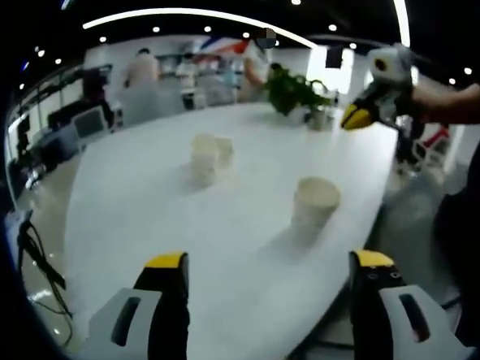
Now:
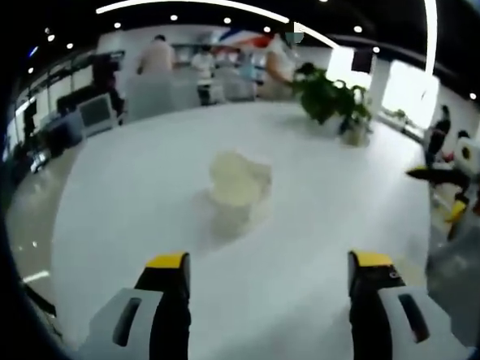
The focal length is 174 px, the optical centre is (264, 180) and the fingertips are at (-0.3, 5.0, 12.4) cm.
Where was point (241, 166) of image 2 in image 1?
[210, 142]
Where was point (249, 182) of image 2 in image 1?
[214, 152]
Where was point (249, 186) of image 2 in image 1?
[214, 154]
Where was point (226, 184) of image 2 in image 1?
[200, 158]
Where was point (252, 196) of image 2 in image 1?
[215, 161]
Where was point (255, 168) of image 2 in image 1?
[219, 141]
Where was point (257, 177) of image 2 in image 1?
[221, 147]
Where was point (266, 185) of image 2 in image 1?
[228, 154]
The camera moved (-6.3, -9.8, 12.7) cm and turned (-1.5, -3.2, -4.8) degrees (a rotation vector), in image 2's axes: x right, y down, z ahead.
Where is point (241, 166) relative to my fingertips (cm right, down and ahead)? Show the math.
Match in image 1: (210, 142)
Lens distortion: too large to triangulate
Depth ≈ 29.9 cm
Right of the camera = (x − centre x) × depth ÷ focal length = (241 − 264) × 29.9 ÷ 174 = -4.0 cm
Down from the camera = (y − centre y) × depth ÷ focal length = (166 − 180) × 29.9 ÷ 174 = -2.4 cm
Offset = (right, down, depth) − fingertips = (-4.0, -2.4, 29.9) − (-0.3, 5.0, 12.4) = (-3.7, -7.4, 17.5) cm
Would the fingertips close on that exact spot? no
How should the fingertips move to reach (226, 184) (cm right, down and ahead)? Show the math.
Match in image 1: (200, 158)
Lens distortion: too large to triangulate
Depth ≈ 26.1 cm
Right of the camera ≈ -5.9 cm
Down from the camera ≈ 0.5 cm
Offset = (right, down, depth) − fingertips = (-5.9, 0.5, 26.1) − (-0.3, 5.0, 12.4) = (-5.6, -4.5, 13.7) cm
Would the fingertips close on that exact spot? no
